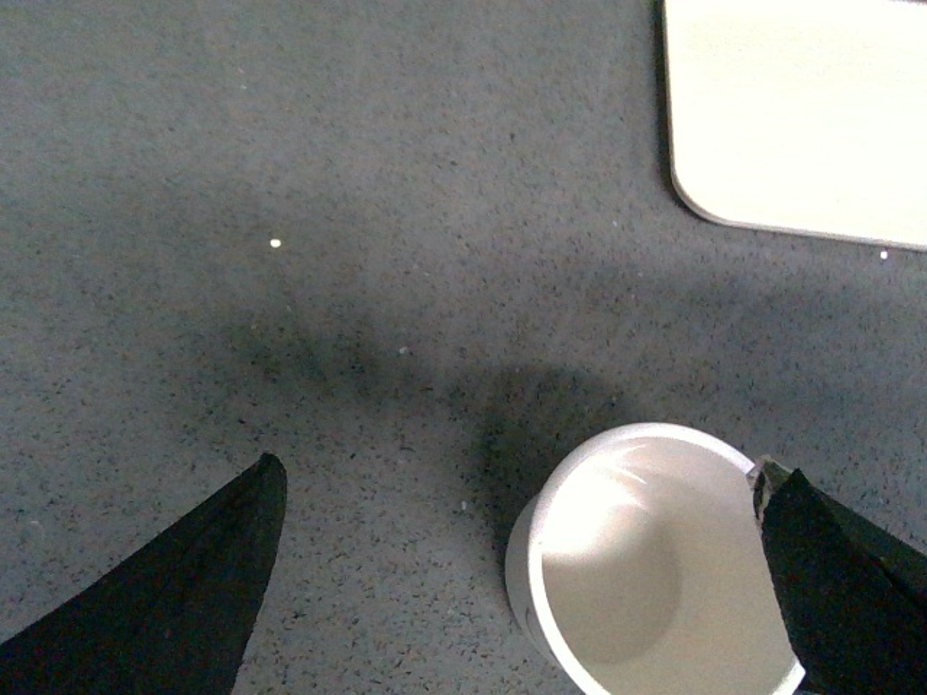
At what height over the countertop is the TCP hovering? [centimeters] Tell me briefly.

The fingertips are 16.5 cm off the countertop.

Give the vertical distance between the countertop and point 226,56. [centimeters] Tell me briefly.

Point 226,56 is 0.0 cm above the countertop.

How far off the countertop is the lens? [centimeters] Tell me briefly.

The camera is 26.5 cm above the countertop.

